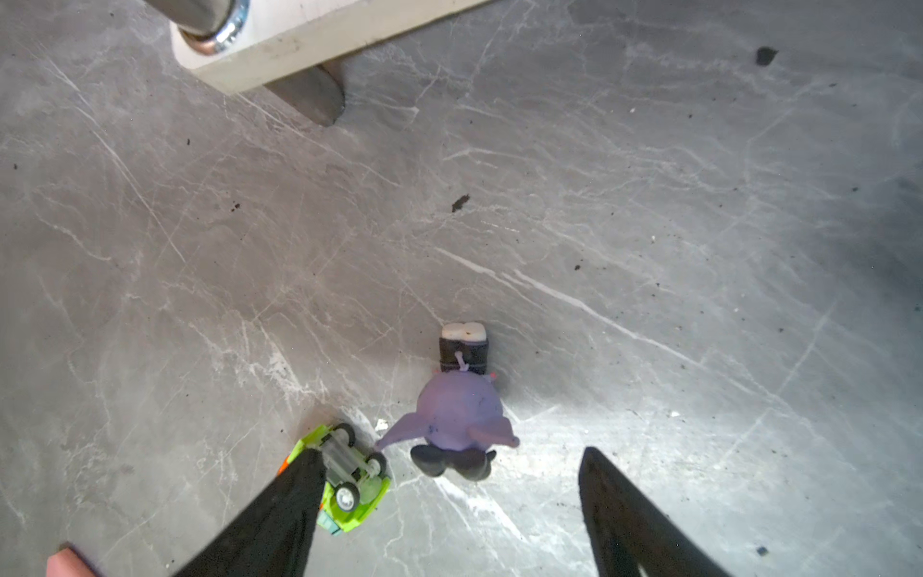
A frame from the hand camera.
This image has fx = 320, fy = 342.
Would the hand remain short of the upturned green car at (350, 480) following a 1.6 cm forward move along its axis? True or false?
true

gripper cam: up or down to line up with the upturned green car at (350, 480)? Tell me briefly.
Looks like down.

Say whether the upturned green car at (350, 480) is left of the gripper. True or false?
true

